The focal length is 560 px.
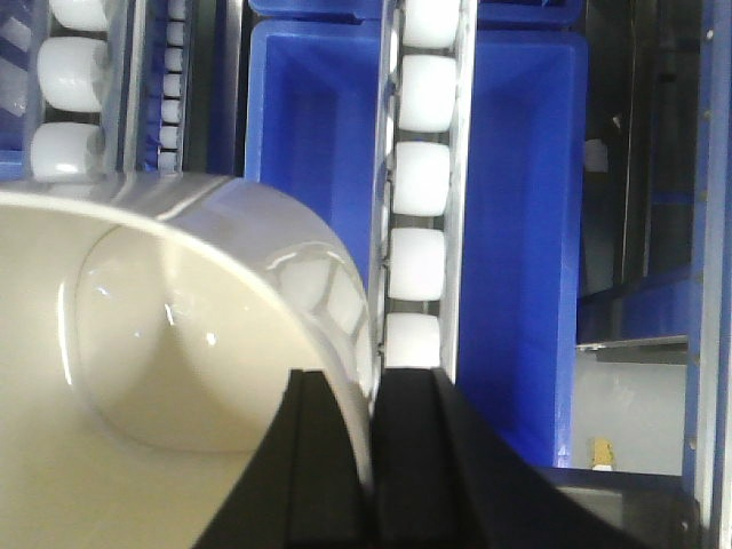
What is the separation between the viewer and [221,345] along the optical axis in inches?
6.52

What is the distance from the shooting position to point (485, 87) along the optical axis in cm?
67.4

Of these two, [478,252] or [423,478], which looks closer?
[423,478]

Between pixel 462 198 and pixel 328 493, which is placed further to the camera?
pixel 462 198

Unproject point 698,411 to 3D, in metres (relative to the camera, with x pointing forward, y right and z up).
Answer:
(0.252, 0.148, -0.069)

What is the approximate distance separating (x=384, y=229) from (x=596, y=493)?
16.6cm

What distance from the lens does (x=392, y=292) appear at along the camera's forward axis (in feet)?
0.782

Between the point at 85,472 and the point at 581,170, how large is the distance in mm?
544

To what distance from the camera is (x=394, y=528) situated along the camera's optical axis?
7.5 cm

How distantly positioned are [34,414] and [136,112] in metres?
0.154

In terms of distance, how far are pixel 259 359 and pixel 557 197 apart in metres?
0.505

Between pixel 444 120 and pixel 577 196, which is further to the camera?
pixel 577 196

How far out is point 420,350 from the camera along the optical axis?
0.234 m

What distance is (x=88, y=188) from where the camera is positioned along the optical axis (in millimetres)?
103

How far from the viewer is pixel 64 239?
15.1 centimetres

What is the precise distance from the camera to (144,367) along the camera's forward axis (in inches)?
6.57

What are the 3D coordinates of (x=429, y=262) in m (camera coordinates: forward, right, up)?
(0.235, 0.028, -0.003)
